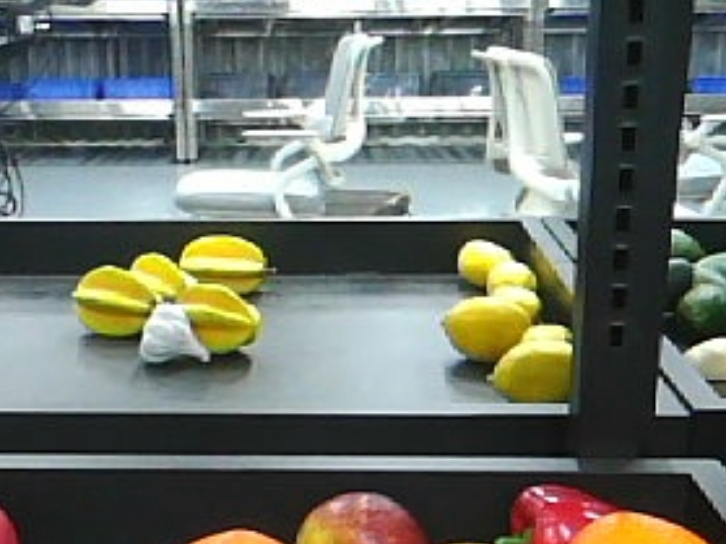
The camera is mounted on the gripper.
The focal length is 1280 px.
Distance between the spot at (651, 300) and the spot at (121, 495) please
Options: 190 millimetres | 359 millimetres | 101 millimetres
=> 359 millimetres
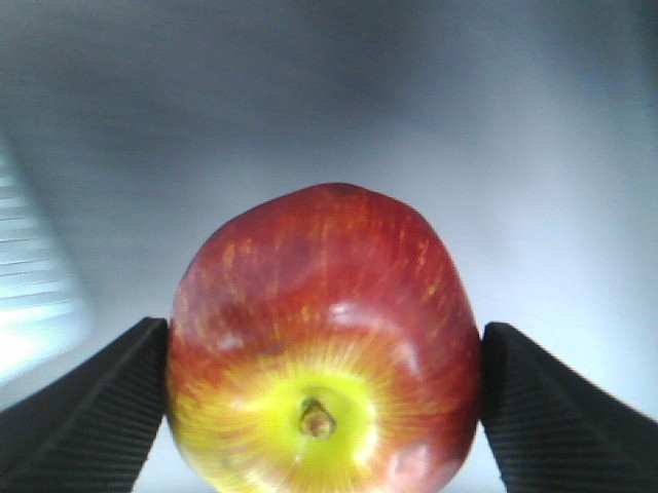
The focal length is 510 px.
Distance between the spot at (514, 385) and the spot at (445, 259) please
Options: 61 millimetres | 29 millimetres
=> 29 millimetres
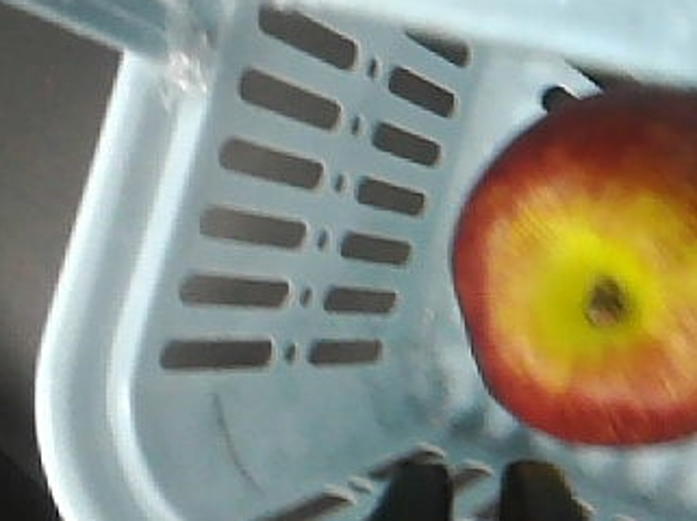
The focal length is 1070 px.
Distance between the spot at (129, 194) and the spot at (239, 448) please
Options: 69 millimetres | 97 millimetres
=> 69 millimetres
